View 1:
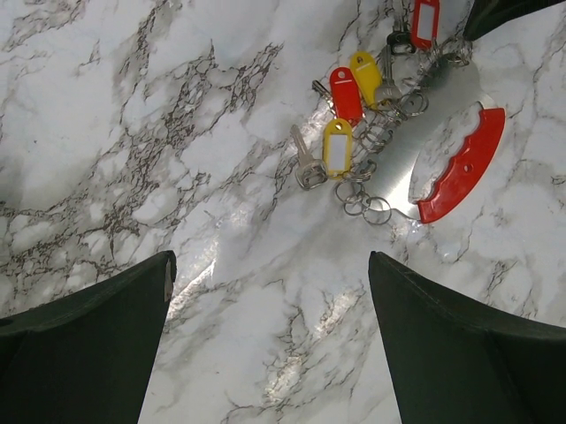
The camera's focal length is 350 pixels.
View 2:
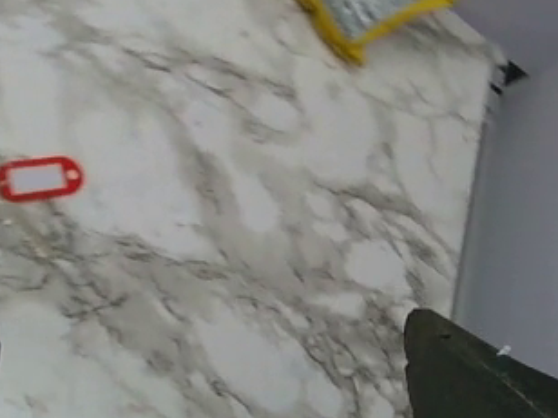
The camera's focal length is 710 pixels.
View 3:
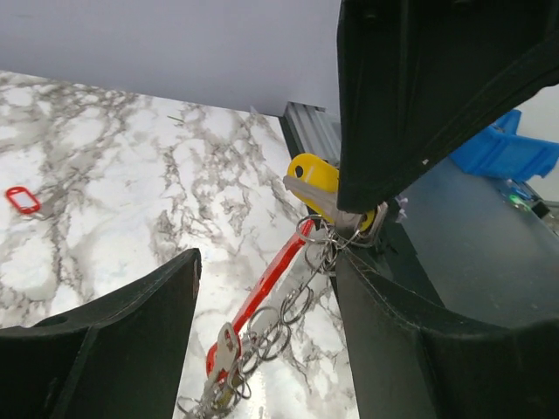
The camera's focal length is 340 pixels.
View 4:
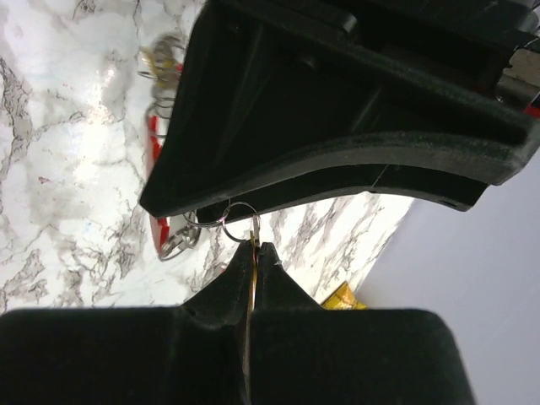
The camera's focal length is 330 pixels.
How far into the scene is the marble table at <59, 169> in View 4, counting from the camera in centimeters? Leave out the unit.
30.8

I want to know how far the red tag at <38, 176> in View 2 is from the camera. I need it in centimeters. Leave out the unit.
37.1

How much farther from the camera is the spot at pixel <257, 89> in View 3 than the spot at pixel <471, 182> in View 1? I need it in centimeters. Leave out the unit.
42.7

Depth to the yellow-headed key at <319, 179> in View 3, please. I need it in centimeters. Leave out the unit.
15.6

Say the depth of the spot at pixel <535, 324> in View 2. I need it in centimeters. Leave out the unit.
50.8

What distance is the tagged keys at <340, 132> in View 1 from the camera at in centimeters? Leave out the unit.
28.2

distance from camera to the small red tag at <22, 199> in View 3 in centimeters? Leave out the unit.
39.0

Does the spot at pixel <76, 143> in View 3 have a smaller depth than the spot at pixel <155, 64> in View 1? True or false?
False

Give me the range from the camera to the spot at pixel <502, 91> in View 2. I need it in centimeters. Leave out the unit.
67.8

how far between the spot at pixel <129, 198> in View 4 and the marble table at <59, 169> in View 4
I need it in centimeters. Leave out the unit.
7.2

